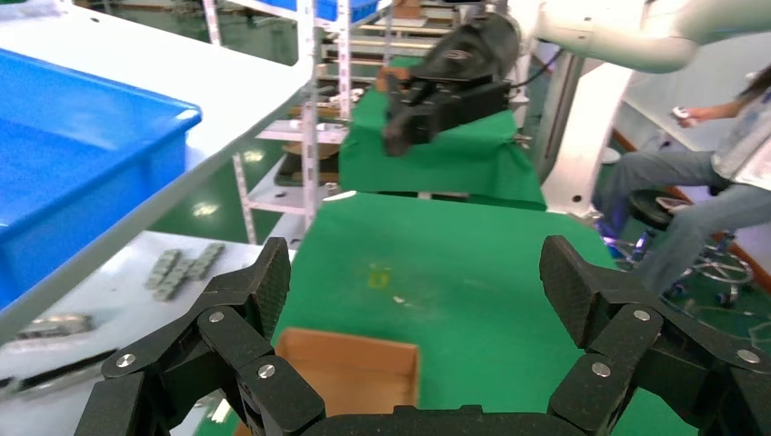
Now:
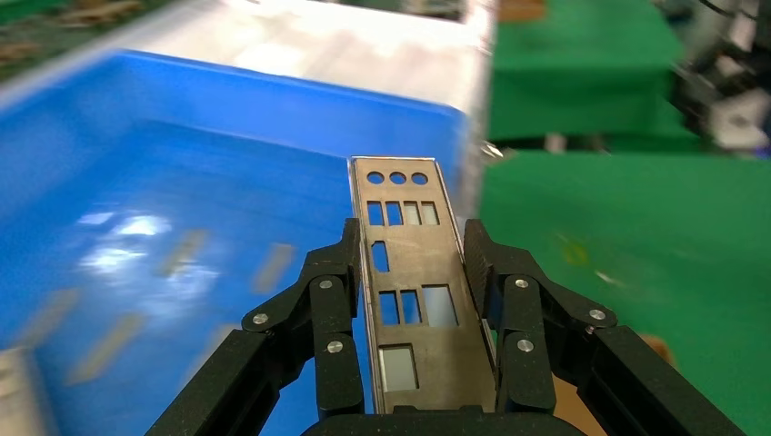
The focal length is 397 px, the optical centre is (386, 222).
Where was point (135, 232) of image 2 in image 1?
out of view
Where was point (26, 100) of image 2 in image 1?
out of view
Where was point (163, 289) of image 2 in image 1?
out of view
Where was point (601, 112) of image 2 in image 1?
[455, 174]
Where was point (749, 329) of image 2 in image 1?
[502, 342]
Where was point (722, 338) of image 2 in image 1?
[479, 350]
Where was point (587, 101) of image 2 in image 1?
[443, 164]
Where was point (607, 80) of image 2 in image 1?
[458, 147]
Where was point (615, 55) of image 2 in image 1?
[463, 127]
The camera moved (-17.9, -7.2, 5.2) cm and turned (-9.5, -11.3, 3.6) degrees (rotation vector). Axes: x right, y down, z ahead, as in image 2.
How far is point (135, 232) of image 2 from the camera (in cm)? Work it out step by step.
Match in image 1: out of view, so can't triangulate
Depth by eye: about 29.1 cm
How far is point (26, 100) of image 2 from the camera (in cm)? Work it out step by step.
Match in image 1: out of view, so can't triangulate
Depth by eye: about 28.9 cm
